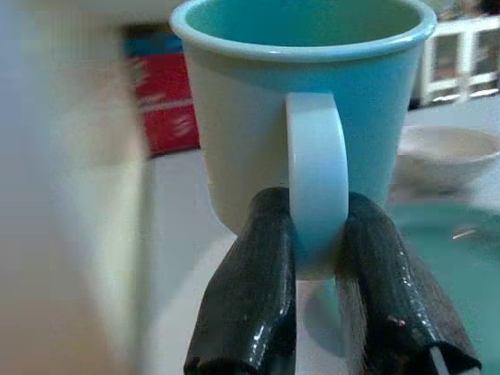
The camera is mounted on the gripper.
Measure longest side of the handle at pixel x=316, y=183.
A. 1.7 centimetres
B. 4.4 centimetres
C. 2.7 centimetres
Answer: B
Quick check: width of the handle at pixel x=316, y=183?
A. 1.3 centimetres
B. 2.4 centimetres
Answer: A
I'd like the distance from the camera to the handle at pixel x=316, y=183.
A. 4.8 centimetres
B. 7.9 centimetres
C. 2.9 centimetres
Answer: B
